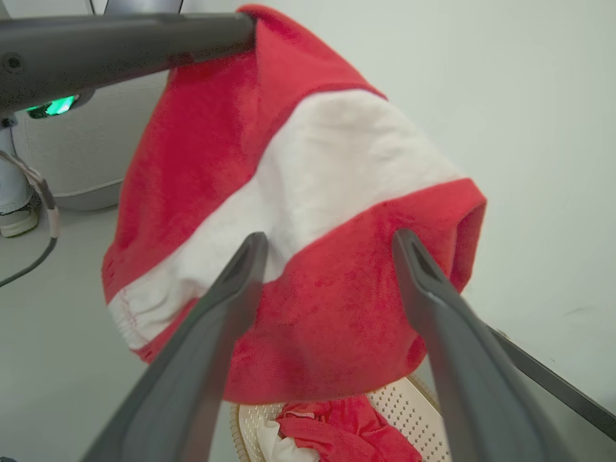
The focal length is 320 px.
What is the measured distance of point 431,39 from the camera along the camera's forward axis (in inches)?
20.31

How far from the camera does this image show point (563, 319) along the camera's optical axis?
19.22 inches

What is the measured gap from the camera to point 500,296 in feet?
1.86

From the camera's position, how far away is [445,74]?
51.7 cm

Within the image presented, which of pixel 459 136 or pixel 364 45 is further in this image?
pixel 364 45

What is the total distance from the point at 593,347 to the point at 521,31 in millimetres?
467

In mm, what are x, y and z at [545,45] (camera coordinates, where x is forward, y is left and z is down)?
(395, -306, -239)

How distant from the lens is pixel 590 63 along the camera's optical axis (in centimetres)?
36.4

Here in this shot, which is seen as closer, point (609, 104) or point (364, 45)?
point (609, 104)

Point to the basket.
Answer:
(390, 401)

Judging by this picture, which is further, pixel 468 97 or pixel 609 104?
pixel 468 97

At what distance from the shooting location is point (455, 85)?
1.673 feet

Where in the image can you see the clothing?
(287,161)

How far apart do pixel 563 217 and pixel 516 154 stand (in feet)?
0.37

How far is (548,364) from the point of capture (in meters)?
0.53

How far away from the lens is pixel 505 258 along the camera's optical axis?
0.54 meters

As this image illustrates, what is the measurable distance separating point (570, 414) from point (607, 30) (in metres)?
0.55

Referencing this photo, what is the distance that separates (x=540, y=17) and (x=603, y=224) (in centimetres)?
28.1

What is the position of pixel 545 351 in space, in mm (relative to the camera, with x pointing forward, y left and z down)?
(531, -402, 204)
